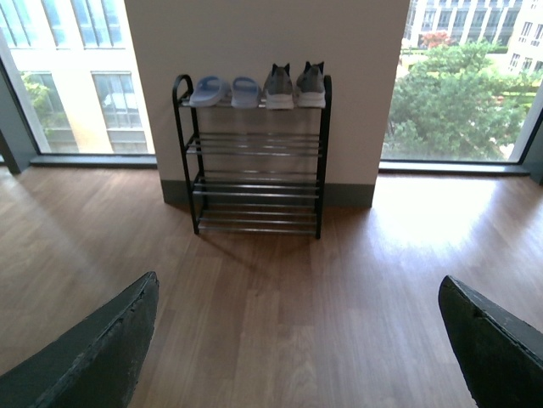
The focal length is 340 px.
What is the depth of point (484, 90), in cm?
163.4
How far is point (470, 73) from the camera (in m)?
1.601
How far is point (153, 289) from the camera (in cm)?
9.4
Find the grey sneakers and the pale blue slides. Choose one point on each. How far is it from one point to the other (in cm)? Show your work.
Grey sneakers: at (279, 87), depth ≈ 106.4 cm
Pale blue slides: at (221, 91), depth ≈ 112.7 cm
Gap across the image ≈ 19.2 cm
Depth gap = 112.7 - 106.4 = 6.3 cm
Total distance = sqrt(gap across the image^2 + depth gap^2) = sqrt(19.2^2 + 6.3^2) = 20.2 cm
